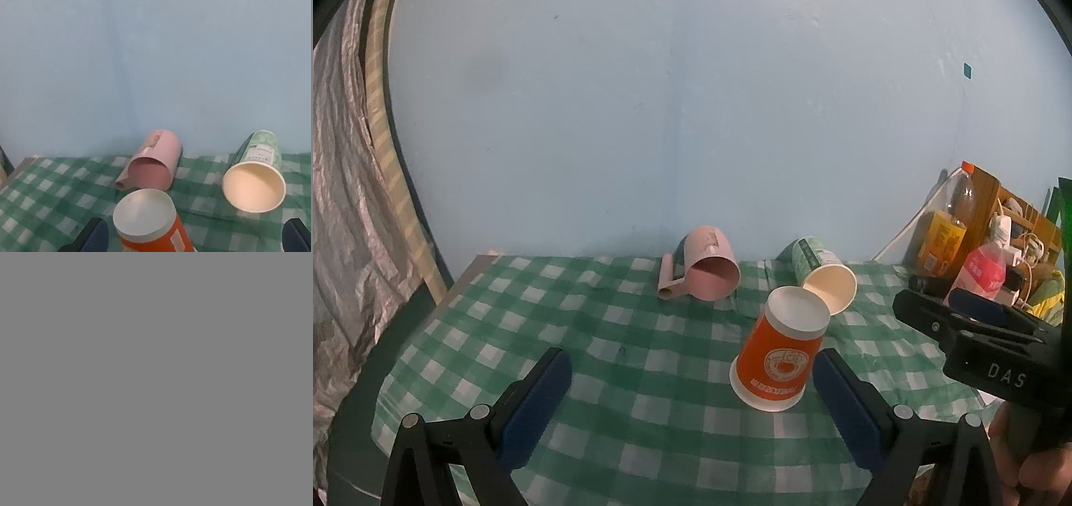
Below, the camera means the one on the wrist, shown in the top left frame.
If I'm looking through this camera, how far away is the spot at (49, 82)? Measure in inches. approx. 19.1 in
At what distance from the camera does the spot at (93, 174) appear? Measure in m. approx. 0.473 m
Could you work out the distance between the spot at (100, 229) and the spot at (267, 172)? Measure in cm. approx. 31.9 cm
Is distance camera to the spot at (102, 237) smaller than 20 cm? yes
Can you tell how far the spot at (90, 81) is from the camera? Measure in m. approx. 0.455 m
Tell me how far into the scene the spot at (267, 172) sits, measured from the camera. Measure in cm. approx. 34.6 cm
